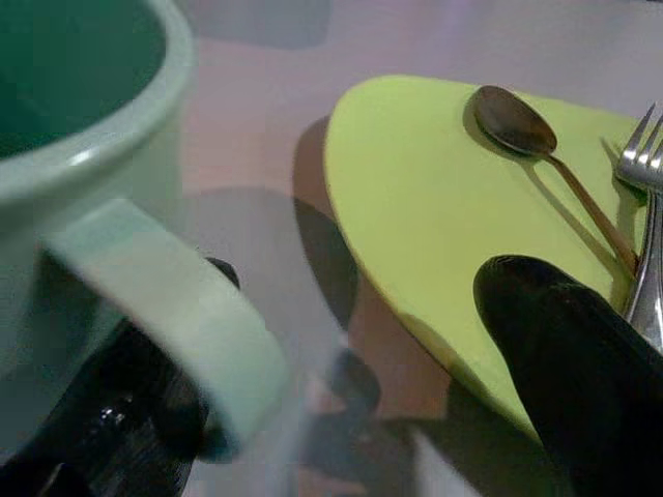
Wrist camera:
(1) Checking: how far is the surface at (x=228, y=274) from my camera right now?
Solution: about 86 mm
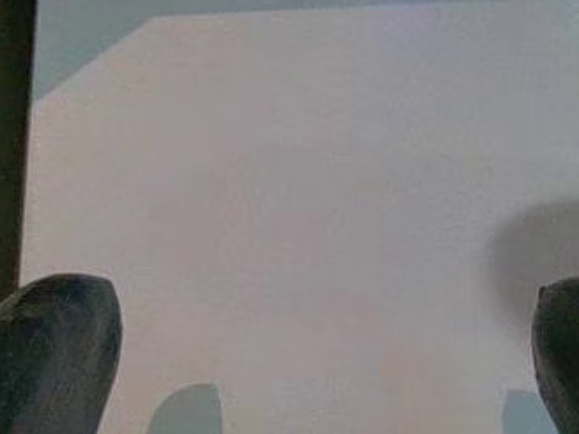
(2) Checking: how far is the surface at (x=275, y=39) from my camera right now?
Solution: about 341 mm
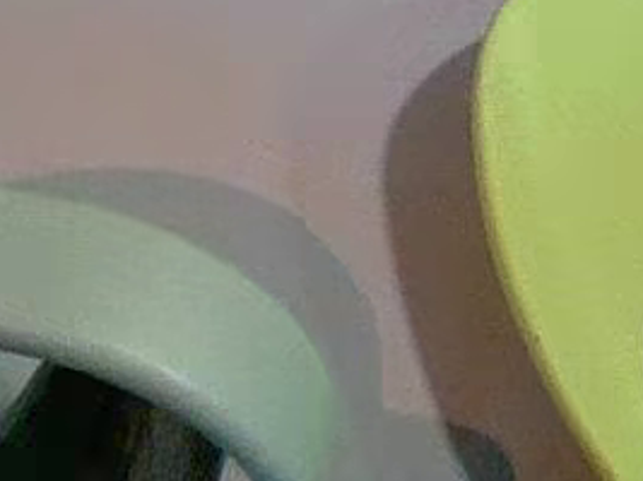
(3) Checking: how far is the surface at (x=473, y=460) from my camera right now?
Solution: about 133 mm
